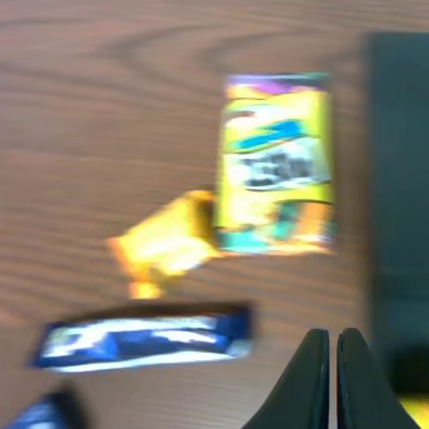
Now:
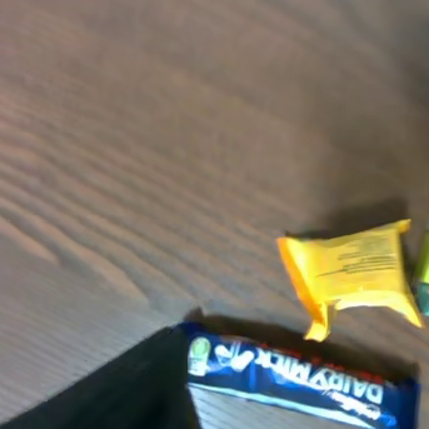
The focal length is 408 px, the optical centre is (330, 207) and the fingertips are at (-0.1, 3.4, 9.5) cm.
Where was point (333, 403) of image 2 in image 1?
[174, 341]
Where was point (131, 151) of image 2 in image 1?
out of view
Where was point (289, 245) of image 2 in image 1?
[119, 241]
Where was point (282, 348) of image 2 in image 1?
[128, 315]
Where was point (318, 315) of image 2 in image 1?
[144, 278]
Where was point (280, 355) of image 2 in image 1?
[125, 319]
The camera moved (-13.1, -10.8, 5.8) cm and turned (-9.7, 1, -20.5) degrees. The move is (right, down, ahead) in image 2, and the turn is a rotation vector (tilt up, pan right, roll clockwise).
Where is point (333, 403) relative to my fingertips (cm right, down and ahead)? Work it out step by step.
Same point in image 1: (174, 341)
Lens distortion: small
Corrected for the turn = (174, 341) rotated by (9.7, -1, 20.5) degrees = (146, 208)
Disparity in y = 208 - 403 = -195 px
Pixels from centre = 208 - 207 = 1 px
Depth = (focal length · move down - pixels from centre · move ahead) / disparity = (408 · (-10.8) - 1 · 5.8) / (-195) = (-4406.4 - 5.8) / (-195) = -4412.2 / (-195) = 22.6 cm
Right of the camera = (x - centre x) · depth / focal length = (333 - 330) · 22.6 / 408 = 0.2 cm
Down from the camera = (y - centre y) · depth / focal length = (403 - 207) · 22.6 / 408 = 10.9 cm
Offset = (right, down, depth) - fingertips = (0.2, 10.9, 22.6) - (-0.1, 3.4, 9.5) = (0.3, 7.5, 13.1) cm
Between the fingers? no
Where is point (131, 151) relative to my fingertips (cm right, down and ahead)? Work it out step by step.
Same point in image 1: out of view, so can't triangulate
Depth ≈ 25.8 cm
Right of the camera = (x - centre x) · depth / focal length = (131 - 330) · 25.8 / 408 = -12.6 cm
Down from the camera = (y - centre y) · depth / focal length = (151 - 207) · 25.8 / 408 = -3.5 cm
Offset = (right, down, depth) - fingertips = (-12.6, -3.5, 25.8) - (-0.1, 3.4, 9.5) = (-12.5, -6.9, 16.3) cm
Between the fingers? no
